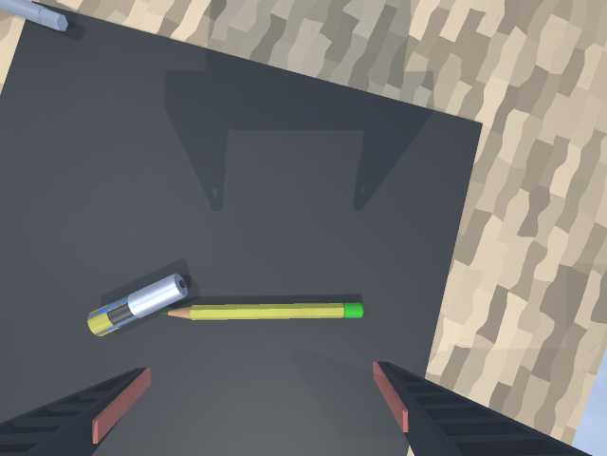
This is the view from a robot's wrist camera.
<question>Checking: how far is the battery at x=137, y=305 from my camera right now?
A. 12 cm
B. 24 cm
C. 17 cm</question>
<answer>C</answer>
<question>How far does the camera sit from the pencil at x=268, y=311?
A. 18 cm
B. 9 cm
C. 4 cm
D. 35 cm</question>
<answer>A</answer>
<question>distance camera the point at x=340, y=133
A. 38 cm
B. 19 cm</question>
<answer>B</answer>
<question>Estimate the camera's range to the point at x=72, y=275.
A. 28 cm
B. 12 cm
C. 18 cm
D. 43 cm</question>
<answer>C</answer>
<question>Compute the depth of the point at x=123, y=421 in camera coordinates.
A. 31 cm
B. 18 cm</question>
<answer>B</answer>
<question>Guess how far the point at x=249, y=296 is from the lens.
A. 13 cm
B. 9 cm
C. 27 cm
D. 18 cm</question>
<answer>D</answer>
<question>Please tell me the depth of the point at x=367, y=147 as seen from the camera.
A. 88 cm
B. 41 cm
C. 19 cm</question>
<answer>C</answer>
